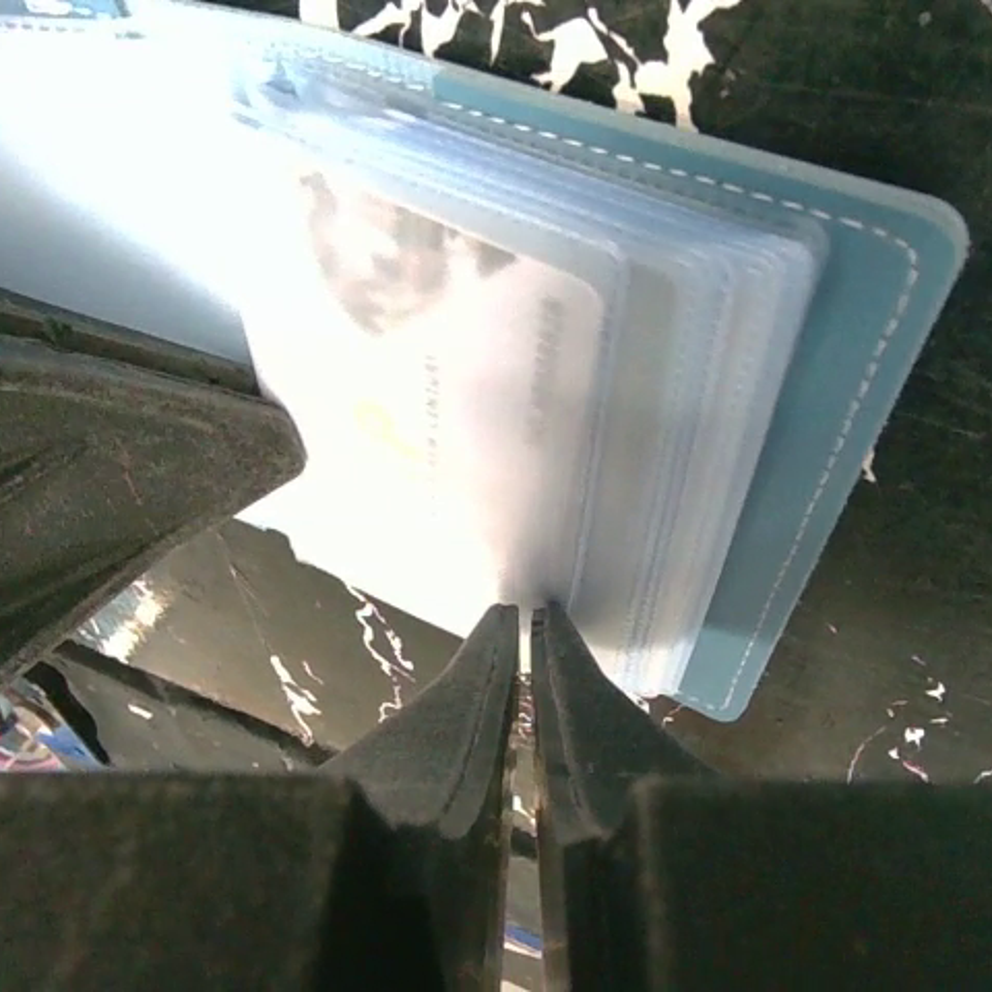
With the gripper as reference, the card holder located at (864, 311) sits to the right.
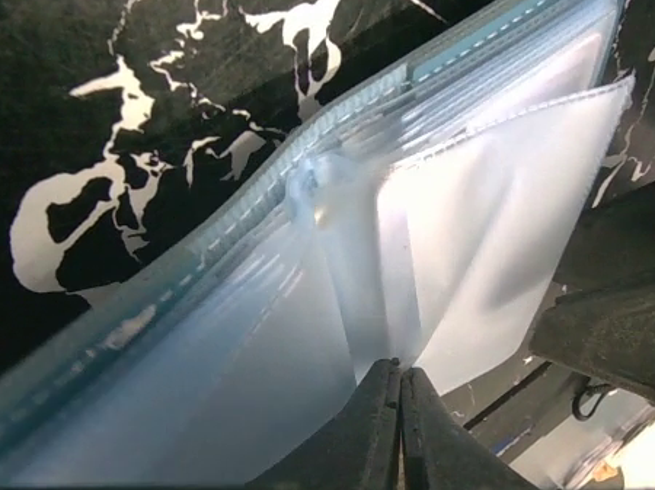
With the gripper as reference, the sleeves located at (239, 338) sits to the left.
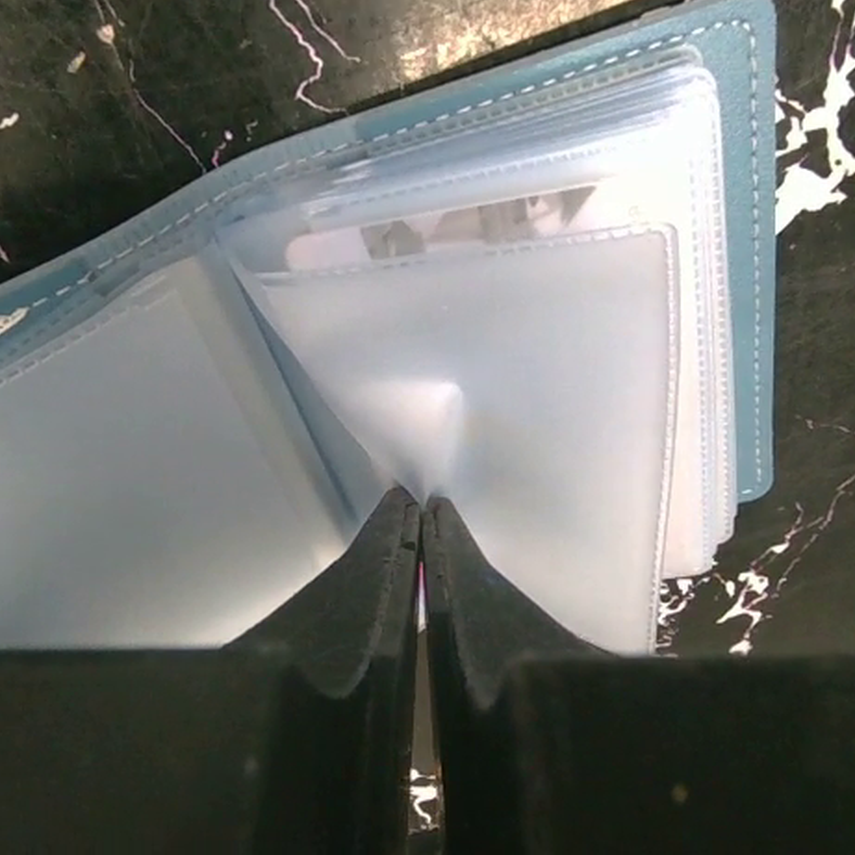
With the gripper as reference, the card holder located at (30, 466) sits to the left.
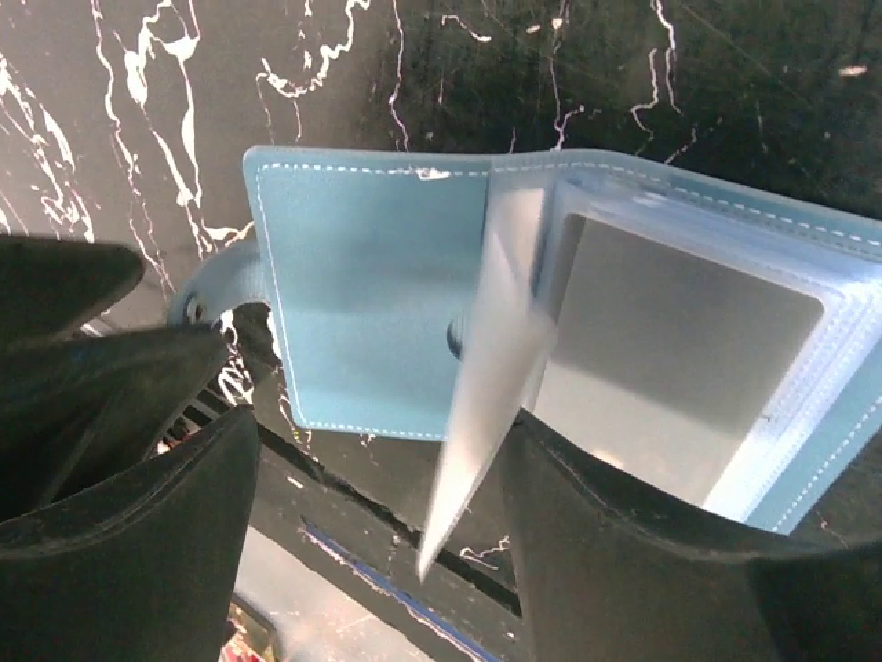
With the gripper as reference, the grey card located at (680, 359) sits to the right.
